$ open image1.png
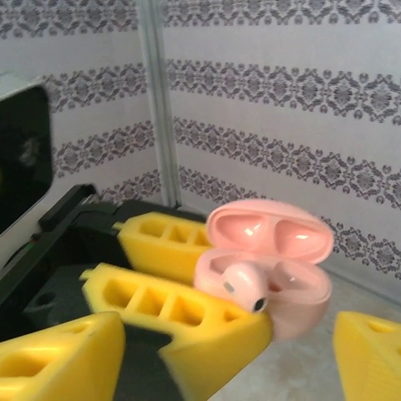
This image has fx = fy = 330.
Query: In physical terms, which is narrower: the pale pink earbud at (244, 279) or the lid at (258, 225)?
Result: pale pink earbud
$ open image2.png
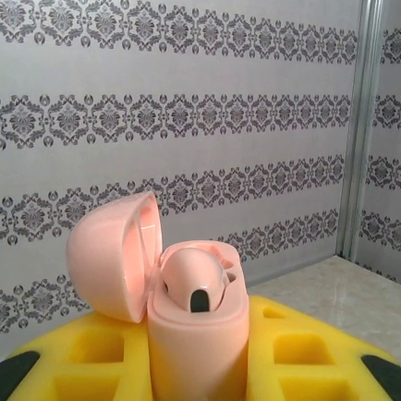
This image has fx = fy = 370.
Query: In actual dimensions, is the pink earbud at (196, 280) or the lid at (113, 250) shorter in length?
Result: pink earbud
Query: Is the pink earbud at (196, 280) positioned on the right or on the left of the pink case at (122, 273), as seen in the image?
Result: right
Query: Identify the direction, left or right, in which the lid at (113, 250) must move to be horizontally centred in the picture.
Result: right
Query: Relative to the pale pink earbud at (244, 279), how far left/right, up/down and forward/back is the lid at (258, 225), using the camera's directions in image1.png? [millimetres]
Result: right 7, then up 15, then forward 22
